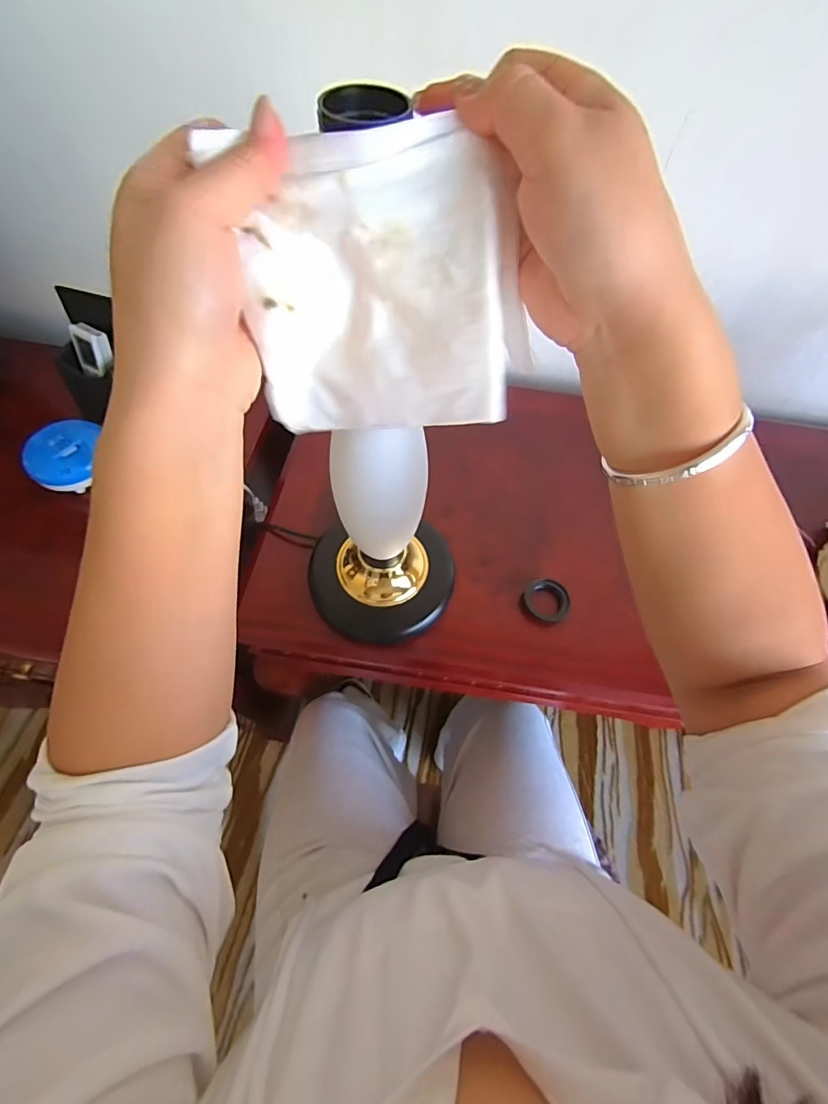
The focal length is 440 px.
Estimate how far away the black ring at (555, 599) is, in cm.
54.4
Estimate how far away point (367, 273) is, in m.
0.185
